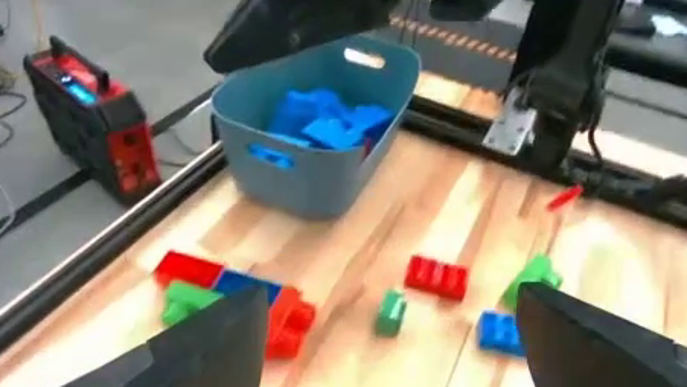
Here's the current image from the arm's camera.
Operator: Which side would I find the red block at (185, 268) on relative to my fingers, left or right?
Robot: left
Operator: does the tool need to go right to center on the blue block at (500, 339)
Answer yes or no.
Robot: Yes
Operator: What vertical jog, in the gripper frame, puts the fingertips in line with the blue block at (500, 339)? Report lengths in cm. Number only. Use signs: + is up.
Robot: -21.5
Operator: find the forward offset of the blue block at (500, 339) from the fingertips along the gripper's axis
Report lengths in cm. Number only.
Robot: 30.3
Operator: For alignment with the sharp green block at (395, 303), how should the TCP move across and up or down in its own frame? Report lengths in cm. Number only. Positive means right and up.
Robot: 3.2, -18.5
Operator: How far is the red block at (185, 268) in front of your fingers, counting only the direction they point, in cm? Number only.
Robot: 34.4
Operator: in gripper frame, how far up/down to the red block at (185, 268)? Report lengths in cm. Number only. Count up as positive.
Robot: -16.2
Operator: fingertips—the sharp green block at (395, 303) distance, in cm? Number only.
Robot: 36.9
